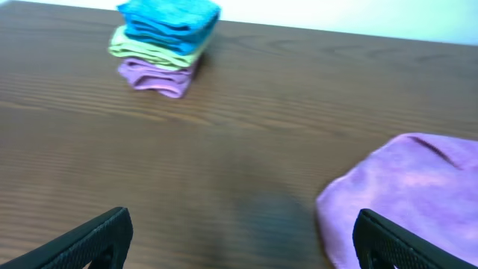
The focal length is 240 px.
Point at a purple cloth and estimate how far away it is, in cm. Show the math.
Pixel: (146, 78)
Endpoints: (122, 75), (190, 80)
Size in the image = sqrt((190 - 122)**2 + (80 - 75)**2) = 68 px
Actual size ~ 9.6 cm
Distance = focal length * actual size / size in the image = 240 * 9.6 / 68 = 33.9 cm
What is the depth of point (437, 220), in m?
0.247
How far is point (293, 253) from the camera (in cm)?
21.5
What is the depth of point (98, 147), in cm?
27.9
